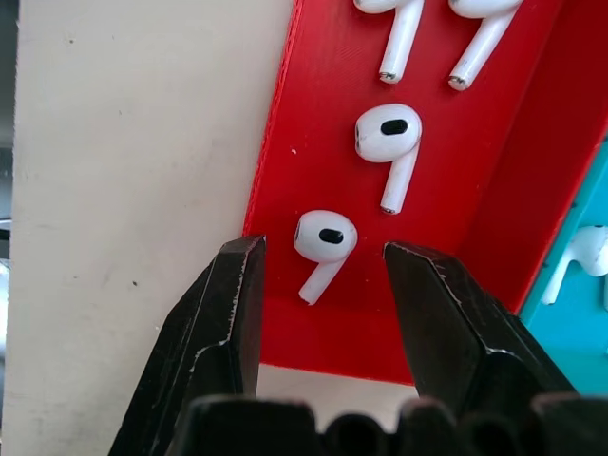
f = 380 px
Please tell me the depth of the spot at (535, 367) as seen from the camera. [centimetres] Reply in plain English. The scene depth at the spot at (535, 367) is 6.0 centimeters.
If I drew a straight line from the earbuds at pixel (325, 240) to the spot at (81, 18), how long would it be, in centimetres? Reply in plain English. Measured point to point, the earbuds at pixel (325, 240) and the spot at (81, 18) are 8.5 centimeters apart.
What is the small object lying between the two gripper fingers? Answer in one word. Earbud
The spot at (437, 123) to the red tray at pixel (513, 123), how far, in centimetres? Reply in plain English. Between the spot at (437, 123) and the red tray at pixel (513, 123), the distance is 2.3 centimeters.
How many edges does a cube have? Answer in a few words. Twelve edges
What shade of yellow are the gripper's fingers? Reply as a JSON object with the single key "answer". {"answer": "The gripper's fingers are not yellow; they are black."}
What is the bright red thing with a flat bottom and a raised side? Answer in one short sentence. It is an open tray or shallow box.
